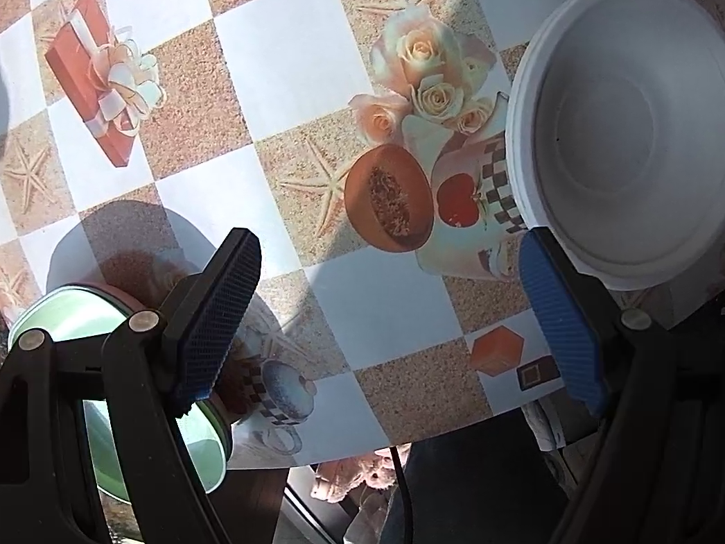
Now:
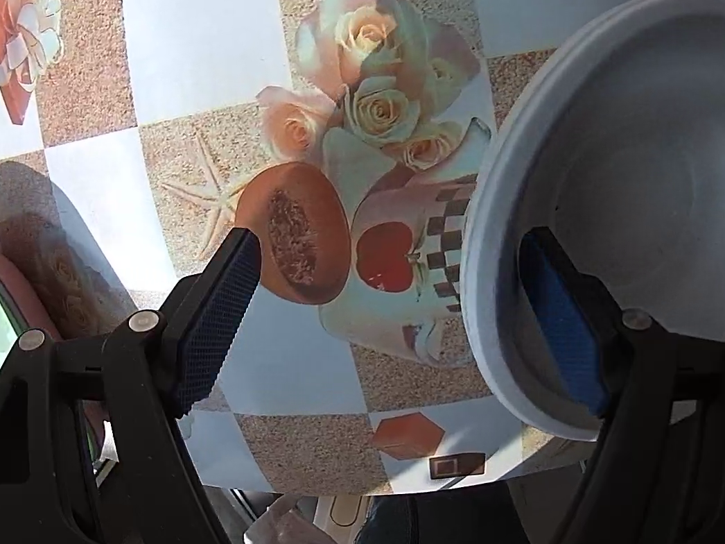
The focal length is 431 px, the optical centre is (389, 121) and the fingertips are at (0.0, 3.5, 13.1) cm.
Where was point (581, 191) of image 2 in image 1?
[571, 127]
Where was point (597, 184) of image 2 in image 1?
[588, 121]
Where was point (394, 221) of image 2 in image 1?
[459, 173]
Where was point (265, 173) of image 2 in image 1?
[363, 157]
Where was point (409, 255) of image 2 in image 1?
[474, 195]
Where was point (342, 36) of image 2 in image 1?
[402, 52]
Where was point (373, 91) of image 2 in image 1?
[430, 86]
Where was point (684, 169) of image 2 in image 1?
[642, 101]
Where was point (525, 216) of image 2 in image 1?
[539, 150]
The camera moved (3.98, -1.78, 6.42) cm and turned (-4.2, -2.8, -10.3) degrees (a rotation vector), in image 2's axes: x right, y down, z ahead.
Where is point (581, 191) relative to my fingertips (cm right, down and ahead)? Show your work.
Same point in image 1: (571, 127)
Lens distortion: large, but it has little effect on this depth
Corrected for the turn = (571, 127) rotated by (4.2, 2.8, 10.3) degrees = (595, 130)
Parallax in y = 130 - 191 = -61 px
Pixels from centre = 130 - 121 = 9 px
Depth = (focal length · move down - pixels from centre · move ahead) / parallax = (431 · (-1.78) - 9 · 6.42) / (-61) = (-767.18 - 57.78) / (-61) = -824.96 / (-61) = 13.5 cm
Right of the camera ≈ 6.5 cm
Down from the camera ≈ 2.4 cm
Offset = (right, down, depth) - fingertips = (6.5, 2.4, 13.5) - (0.0, 3.5, 13.1) = (6.5, -1.1, 0.4) cm
Between the fingers? no
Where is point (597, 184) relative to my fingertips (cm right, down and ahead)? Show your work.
Same point in image 1: (588, 121)
Lens distortion: large, but it has little effect on this depth
Corrected for the turn = (588, 121) rotated by (4.2, 2.8, 10.3) degrees = (614, 128)
Parallax in y = 128 - 184 = -56 px
Pixels from centre = 128 - 121 = 7 px
Depth = (focal length · move down - pixels from centre · move ahead) / parallax = (431 · (-1.78) - 7 · 6.42) / (-56) = (-767.18 - 44.94) / (-56) = -812.12 / (-56) = 14.5 cm
Right of the camera ≈ 7.7 cm
Down from the camera ≈ 2.3 cm
Offset = (right, down, depth) - fingertips = (7.7, 2.3, 14.5) - (0.0, 3.5, 13.1) = (7.7, -1.2, 1.4) cm
Between the fingers? no
